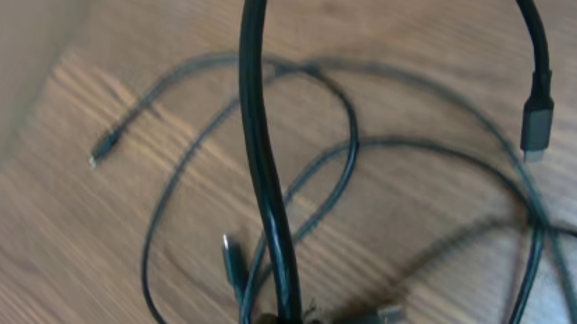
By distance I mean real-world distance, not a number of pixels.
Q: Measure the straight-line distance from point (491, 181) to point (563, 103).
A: They're about 5.6 centimetres apart.
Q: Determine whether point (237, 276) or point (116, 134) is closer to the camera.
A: It's point (237, 276).
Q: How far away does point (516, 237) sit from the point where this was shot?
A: I'd estimate 23.6 centimetres.
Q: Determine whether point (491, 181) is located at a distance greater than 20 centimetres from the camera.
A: yes
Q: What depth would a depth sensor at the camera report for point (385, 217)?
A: Point (385, 217) sits about 26.5 centimetres away.
